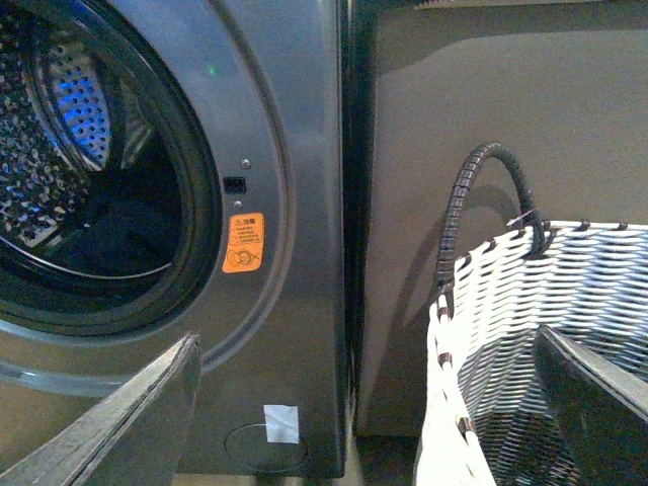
Estimate the distance from the camera to the woven white-grey-black basket at pixel x=547, y=305.

37.4cm.

How far is pixel x=566, y=166 from me, looking through this camera?

32.2cm.

Compare the depth of pixel x=311, y=103 and pixel x=96, y=98; which is closer to the camera?

Pixel x=311, y=103.

depth of pixel x=242, y=143 relative to pixel x=195, y=374, how much more

21.2cm.

What's the spatial distance between pixel x=311, y=103 and the woven white-grey-black basket at pixel x=547, y=305?

28.1cm.

